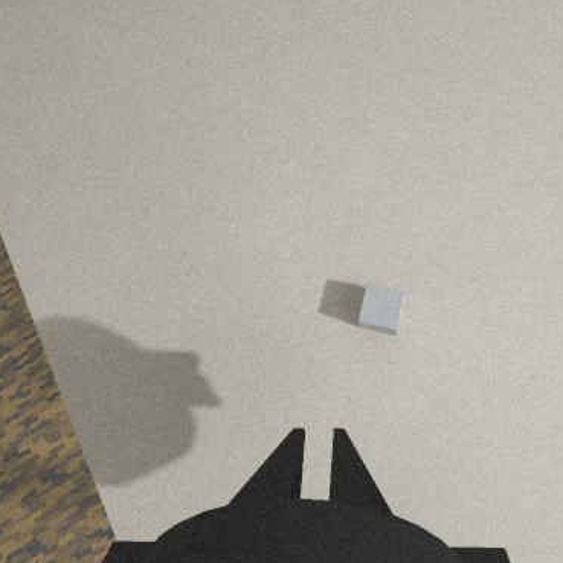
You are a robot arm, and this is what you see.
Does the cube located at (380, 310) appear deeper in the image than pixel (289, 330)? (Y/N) N
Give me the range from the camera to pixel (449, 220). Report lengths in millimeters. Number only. 221
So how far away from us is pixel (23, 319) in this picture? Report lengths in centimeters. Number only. 150.6
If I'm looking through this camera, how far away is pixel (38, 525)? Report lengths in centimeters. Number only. 123.5
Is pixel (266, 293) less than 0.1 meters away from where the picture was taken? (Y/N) N
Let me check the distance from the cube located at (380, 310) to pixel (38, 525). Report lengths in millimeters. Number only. 1549
